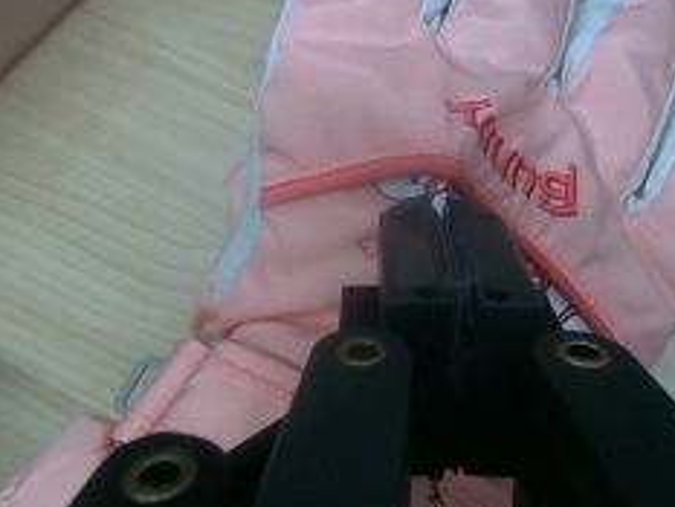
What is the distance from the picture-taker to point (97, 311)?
24.9cm

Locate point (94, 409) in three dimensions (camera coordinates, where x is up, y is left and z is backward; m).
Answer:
(-0.056, 0.087, -0.233)

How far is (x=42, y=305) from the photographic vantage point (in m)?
0.253

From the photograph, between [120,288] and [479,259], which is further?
[120,288]

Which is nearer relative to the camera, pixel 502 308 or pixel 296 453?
pixel 296 453

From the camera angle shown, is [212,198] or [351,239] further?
[212,198]

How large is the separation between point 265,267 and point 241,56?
0.637 feet

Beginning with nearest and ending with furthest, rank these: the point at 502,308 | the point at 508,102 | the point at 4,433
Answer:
1. the point at 502,308
2. the point at 508,102
3. the point at 4,433

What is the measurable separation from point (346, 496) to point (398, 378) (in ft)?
0.058

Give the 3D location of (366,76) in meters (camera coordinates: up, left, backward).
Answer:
(0.035, -0.006, -0.122)

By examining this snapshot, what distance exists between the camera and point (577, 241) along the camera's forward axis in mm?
127

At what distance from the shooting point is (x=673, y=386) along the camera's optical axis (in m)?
0.210

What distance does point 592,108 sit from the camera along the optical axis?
13.7cm

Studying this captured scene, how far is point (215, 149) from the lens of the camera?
0.911 ft

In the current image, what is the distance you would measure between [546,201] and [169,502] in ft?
0.318

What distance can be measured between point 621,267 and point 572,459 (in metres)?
0.081

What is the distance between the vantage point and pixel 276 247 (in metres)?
0.134

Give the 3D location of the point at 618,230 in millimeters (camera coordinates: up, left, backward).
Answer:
(5, -61, -133)

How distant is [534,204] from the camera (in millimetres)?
127

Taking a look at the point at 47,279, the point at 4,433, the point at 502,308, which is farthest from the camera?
the point at 47,279

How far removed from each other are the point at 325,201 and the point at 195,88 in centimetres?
18.9

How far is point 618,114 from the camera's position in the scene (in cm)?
13.7

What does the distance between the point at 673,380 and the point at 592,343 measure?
0.165 m
